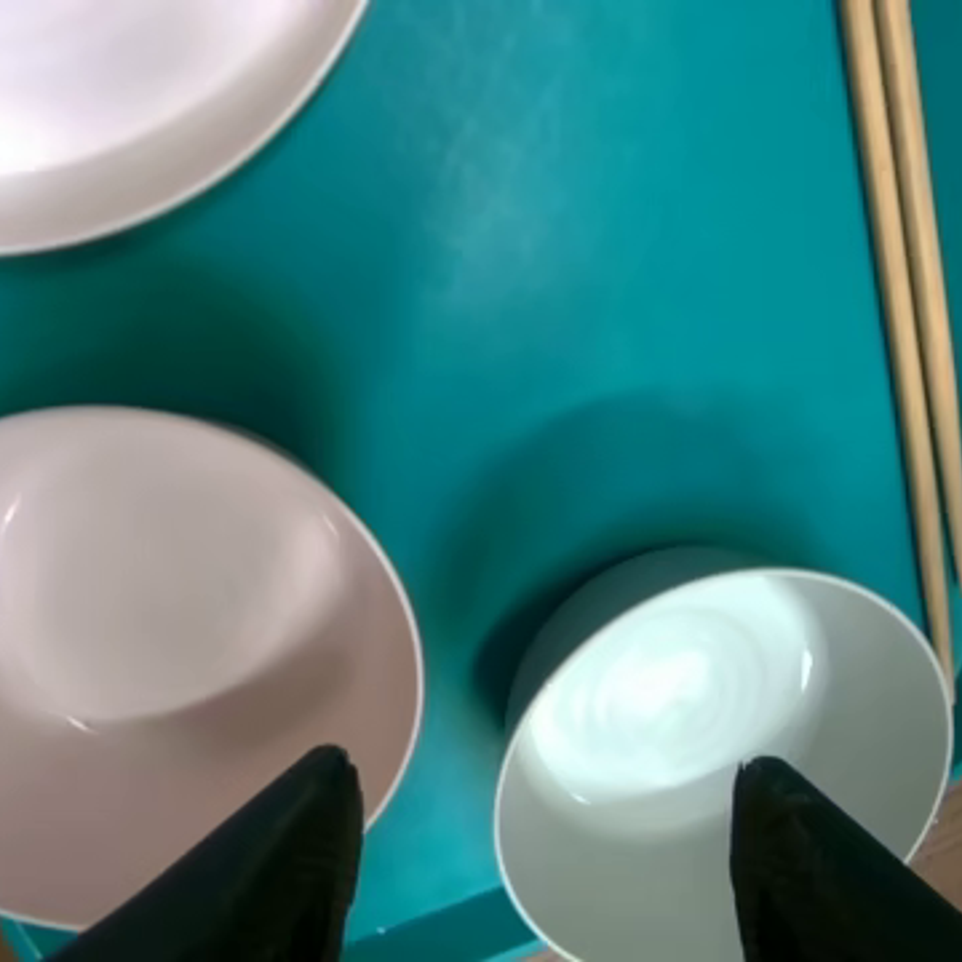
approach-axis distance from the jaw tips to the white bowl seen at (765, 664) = 137 millimeters
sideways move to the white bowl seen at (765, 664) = right: 64 millimeters
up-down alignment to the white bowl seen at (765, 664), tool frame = down: 89 millimeters
